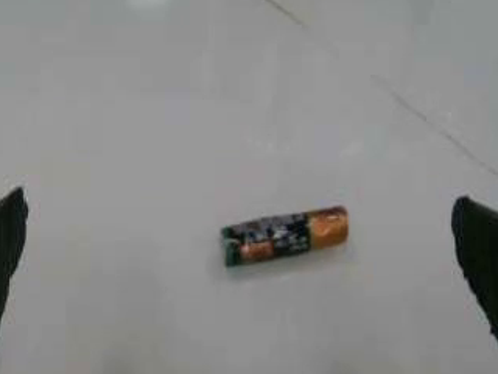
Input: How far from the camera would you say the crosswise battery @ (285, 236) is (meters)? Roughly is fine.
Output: 0.17 meters
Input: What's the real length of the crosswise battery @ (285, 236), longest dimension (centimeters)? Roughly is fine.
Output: 4 centimeters
